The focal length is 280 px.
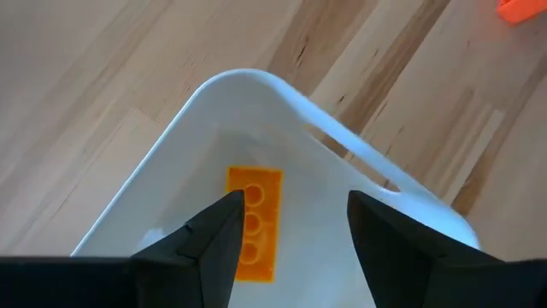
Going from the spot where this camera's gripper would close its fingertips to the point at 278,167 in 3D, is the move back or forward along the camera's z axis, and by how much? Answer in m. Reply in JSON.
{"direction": "forward", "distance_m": 0.078}

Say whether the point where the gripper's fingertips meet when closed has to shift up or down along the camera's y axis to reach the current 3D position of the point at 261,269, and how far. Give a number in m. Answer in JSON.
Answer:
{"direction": "down", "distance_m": 0.043}

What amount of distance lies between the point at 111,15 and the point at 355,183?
19.6cm

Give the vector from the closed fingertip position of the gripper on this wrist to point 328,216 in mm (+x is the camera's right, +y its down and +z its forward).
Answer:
(26, 22, 82)

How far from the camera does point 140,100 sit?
0.581 feet

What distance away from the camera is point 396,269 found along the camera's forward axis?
7.4 centimetres

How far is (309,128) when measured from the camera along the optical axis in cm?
19.2

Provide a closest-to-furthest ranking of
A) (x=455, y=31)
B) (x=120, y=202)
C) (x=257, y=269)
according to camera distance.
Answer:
1. (x=257, y=269)
2. (x=120, y=202)
3. (x=455, y=31)

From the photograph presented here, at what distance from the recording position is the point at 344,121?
19.7cm

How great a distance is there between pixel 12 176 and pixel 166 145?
9.1cm

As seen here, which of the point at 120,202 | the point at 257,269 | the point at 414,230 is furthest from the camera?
the point at 120,202

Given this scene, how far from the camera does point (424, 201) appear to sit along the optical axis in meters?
0.123

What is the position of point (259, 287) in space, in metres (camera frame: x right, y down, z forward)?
(-0.011, 0.086, 0.182)

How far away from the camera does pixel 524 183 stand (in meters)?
0.216

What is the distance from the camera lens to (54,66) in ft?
0.559

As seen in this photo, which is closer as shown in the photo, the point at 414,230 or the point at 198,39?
the point at 414,230

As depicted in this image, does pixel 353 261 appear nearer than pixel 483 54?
Yes

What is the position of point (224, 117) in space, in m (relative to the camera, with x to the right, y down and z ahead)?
(-0.034, -0.026, 0.185)

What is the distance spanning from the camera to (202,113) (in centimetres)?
18.3

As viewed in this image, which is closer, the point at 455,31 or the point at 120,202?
the point at 120,202

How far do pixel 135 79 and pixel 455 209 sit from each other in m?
0.246

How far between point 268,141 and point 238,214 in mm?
104

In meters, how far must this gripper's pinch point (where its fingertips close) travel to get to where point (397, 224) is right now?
0.040

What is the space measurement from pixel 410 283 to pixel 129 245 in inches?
6.53

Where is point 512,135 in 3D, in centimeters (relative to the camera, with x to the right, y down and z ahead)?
(18.7, -1.7, 21.6)

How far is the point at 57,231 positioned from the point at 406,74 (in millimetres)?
257

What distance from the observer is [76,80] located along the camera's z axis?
172 mm
